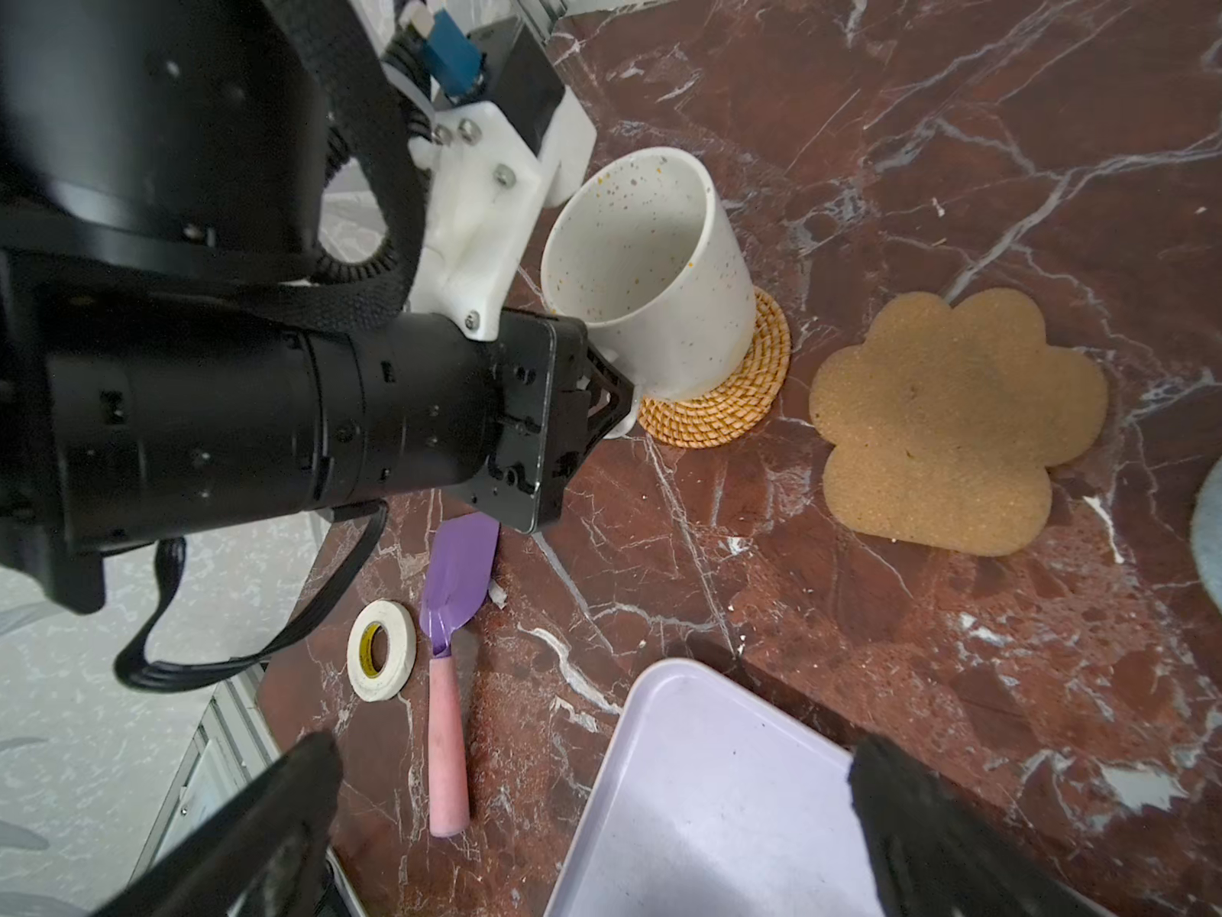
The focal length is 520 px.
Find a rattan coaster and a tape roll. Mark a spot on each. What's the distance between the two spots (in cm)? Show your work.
Rattan coaster: pixel (706, 422), depth ≈ 31.9 cm
Tape roll: pixel (385, 616), depth ≈ 42.4 cm
Difference in the image plane ≈ 27.6 cm
Depth difference = 42.4 − 31.9 = 10.5 cm
Straight-line distance = √(difference in the image plane² + depth difference²) = √(27.6² + 10.5²) = 29.5 cm
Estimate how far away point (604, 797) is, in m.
0.294
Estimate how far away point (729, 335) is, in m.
0.249
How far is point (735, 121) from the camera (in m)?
0.366
